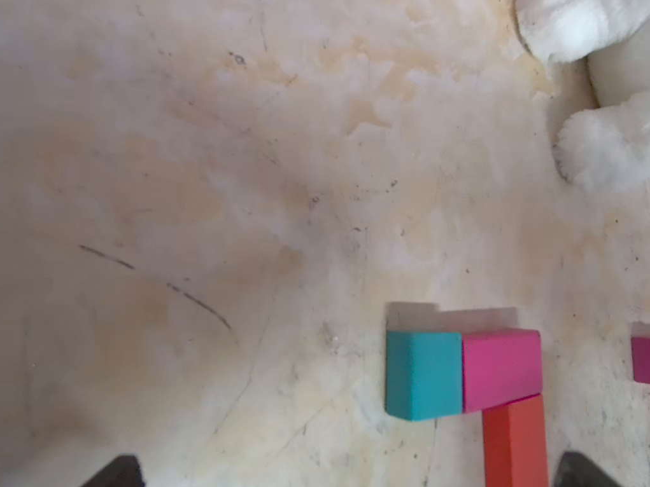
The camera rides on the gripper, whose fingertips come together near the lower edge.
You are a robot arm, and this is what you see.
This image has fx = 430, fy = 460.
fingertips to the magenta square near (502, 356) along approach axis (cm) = 9
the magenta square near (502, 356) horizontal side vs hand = right
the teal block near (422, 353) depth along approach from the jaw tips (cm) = 6
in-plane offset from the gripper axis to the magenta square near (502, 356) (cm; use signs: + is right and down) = (7, 4)
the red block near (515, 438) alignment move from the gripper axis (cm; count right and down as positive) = (8, 8)
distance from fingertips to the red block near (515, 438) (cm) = 13
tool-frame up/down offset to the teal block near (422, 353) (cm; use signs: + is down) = 2
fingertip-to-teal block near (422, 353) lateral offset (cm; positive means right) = 3
